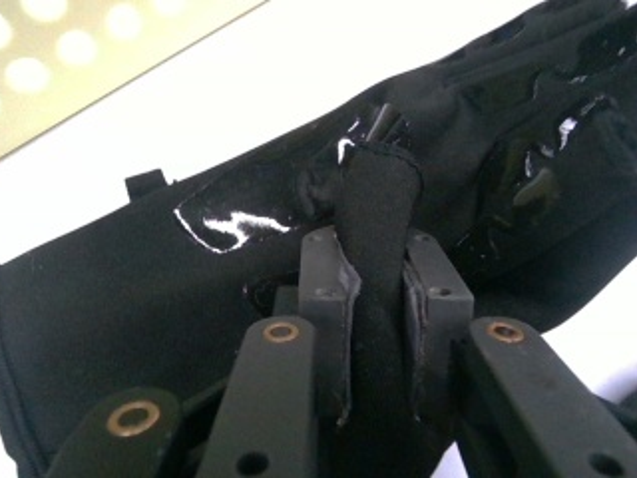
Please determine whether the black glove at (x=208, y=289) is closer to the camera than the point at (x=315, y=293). nope
